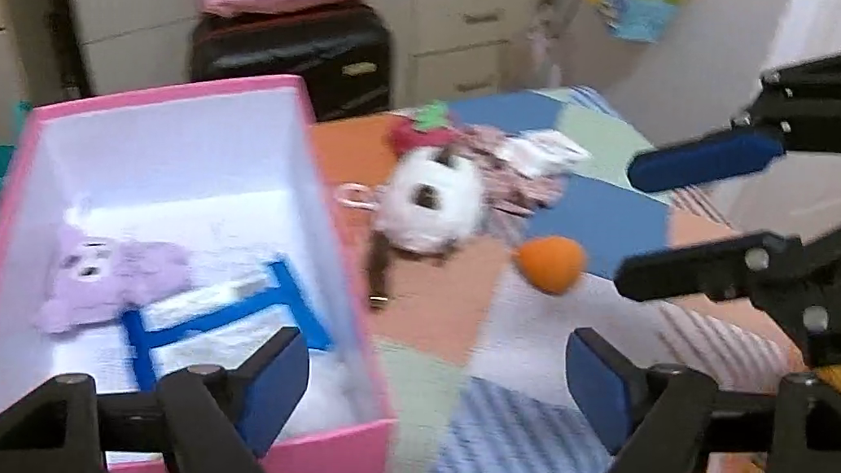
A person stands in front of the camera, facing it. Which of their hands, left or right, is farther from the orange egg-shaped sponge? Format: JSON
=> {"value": "right"}
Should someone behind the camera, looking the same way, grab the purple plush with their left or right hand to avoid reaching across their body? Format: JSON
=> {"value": "left"}
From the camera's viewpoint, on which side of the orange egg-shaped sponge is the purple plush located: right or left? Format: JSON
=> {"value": "left"}
